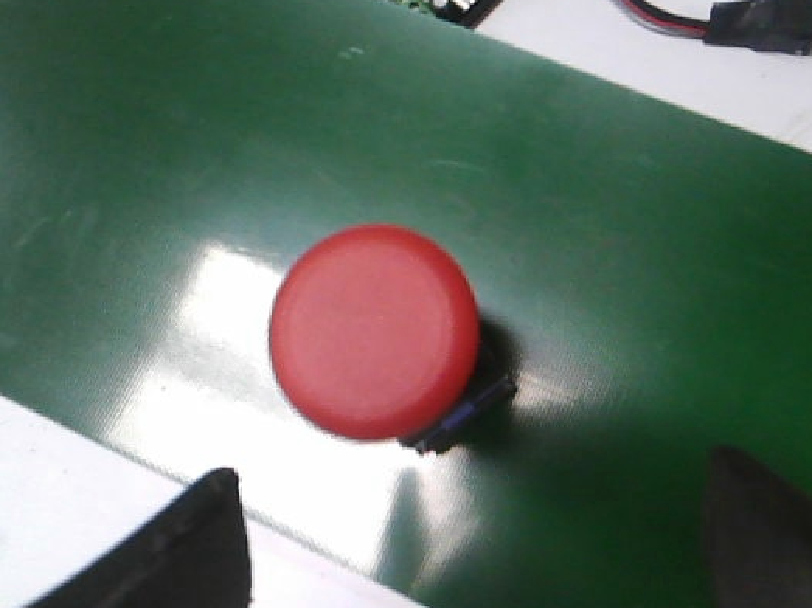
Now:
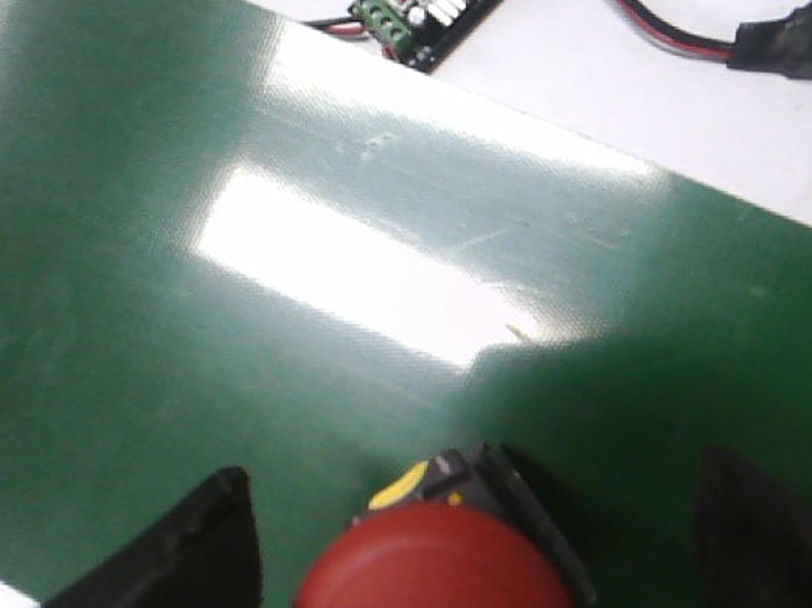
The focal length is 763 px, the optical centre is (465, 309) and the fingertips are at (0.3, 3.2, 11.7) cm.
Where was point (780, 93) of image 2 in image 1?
[748, 64]
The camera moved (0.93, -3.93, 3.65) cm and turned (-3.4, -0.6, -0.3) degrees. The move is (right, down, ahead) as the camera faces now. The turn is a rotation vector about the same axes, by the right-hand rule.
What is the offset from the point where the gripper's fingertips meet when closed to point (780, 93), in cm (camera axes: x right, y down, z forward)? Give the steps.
Match in image 1: (748, 64)
Lens distortion: small
With the camera's turn undone = (748, 64) rotated by (3.4, 0.6, 0.3) degrees = (765, 13)
Parallax in y = 13 − 93 = -80 px
Pixels from centre = 13 − 309 = -296 px
Depth = (focal length × move down − pixels from centre × move ahead) / parallax = (763 × (-3.93) − (-296) × 3.65) / (-80) = (-2998.59 − (-1080.4)) / (-80) = -1918.19 / (-80) = 24.0 cm
Right of the camera = (x − centre x) × depth / focal length = (780 − 465) × 24.0 / 763 = 9.9 cm
Down from the camera = (y − centre y) × depth / focal length = (93 − 309) × 24.0 / 763 = -6.8 cm
Offset = (right, down, depth) − fingertips = (9.9, -6.8, 24.0) − (0.3, 3.2, 11.7) = (9.6, -10.0, 12.3) cm
If I closed now, would that point be between the fingertips? no
